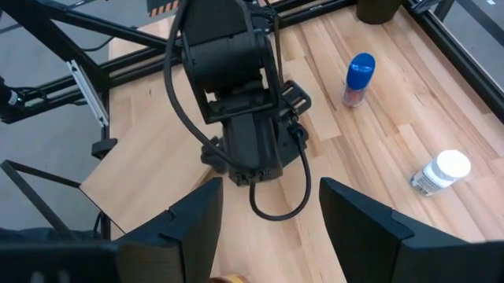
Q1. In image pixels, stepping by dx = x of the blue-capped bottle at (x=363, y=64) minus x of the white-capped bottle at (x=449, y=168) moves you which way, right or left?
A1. left

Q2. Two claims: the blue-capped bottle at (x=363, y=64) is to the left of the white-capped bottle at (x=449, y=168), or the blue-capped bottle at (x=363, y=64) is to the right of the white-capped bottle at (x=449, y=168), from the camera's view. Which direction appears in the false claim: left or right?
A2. right

